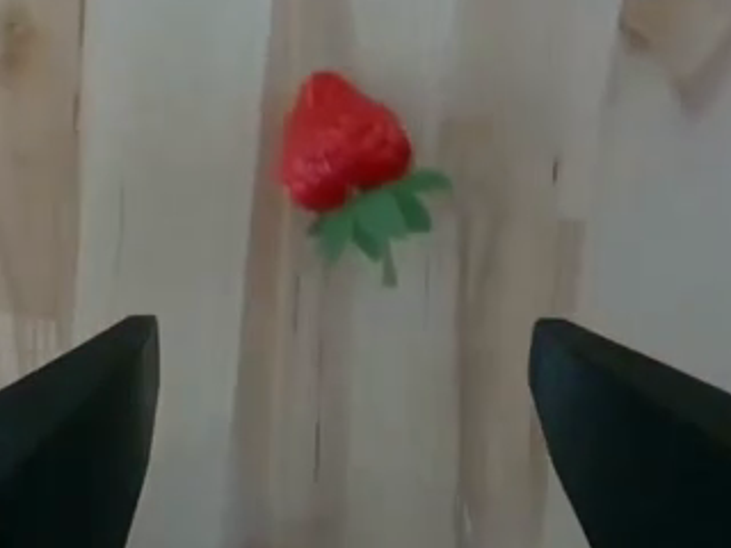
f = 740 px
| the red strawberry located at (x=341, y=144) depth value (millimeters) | 169 |
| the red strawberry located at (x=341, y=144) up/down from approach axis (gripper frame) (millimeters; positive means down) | -14 |
